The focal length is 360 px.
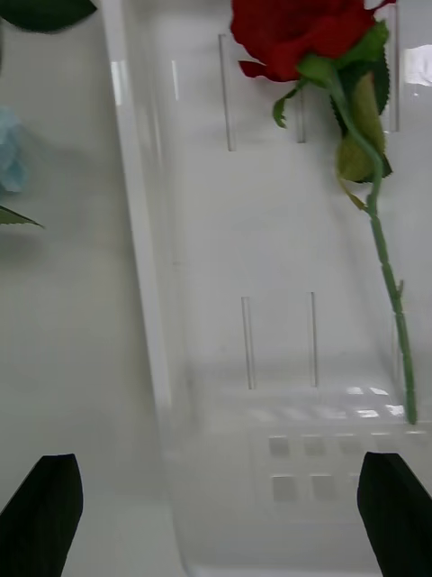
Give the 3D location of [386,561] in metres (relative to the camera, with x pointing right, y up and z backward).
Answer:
(0.044, -0.068, -0.088)

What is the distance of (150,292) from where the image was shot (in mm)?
240

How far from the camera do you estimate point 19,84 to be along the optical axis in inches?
9.99

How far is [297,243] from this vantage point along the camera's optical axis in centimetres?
25.3

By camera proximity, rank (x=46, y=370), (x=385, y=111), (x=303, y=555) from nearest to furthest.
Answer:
1. (x=303, y=555)
2. (x=385, y=111)
3. (x=46, y=370)

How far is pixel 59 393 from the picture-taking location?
0.974 ft

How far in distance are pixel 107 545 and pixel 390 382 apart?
289 millimetres

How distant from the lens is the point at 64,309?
0.283 m

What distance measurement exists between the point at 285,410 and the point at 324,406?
30 mm

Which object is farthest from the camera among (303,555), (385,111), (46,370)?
(46,370)

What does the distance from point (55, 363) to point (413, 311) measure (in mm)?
281

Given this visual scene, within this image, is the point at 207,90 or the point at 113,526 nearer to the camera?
the point at 207,90

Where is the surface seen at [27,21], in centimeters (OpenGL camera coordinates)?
(-12.8, 18.7, -24.4)

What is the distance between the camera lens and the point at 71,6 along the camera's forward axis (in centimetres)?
24.0

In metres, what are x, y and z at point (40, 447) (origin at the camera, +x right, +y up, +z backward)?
(-0.151, -0.139, -0.309)

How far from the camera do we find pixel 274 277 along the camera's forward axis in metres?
0.259

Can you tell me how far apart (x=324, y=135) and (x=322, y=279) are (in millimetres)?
98

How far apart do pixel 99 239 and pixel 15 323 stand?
102mm

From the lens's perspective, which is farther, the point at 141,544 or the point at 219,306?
the point at 141,544

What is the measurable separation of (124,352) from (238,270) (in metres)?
0.113

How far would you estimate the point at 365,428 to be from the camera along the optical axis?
263 mm

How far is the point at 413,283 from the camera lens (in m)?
0.249
